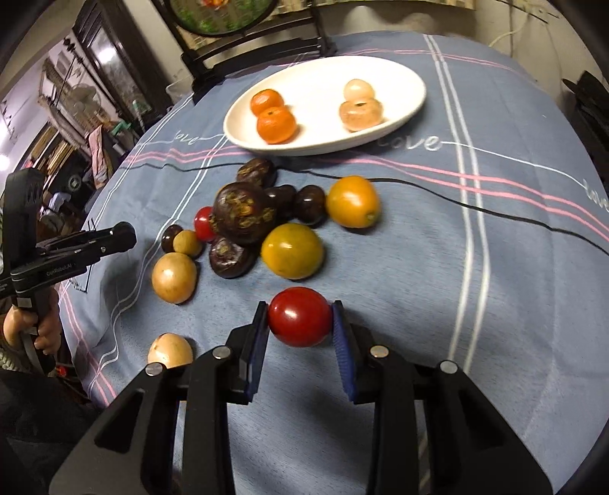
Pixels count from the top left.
How wide is the yellow-green fruit near 292,249, so I know how far to open the claw (centimetres)? Tell me briefly.
Approximately 4.0 centimeters.
How do the pale yellow round fruit near 174,272 and the yellow-green fruit near 292,249 compare, which is closer to the camera? Tell me briefly.
The yellow-green fruit, it seems.
Checking: how far is the white plate from my camera right now (centimetres)? Tell me briefly.
About 29.8 centimeters.
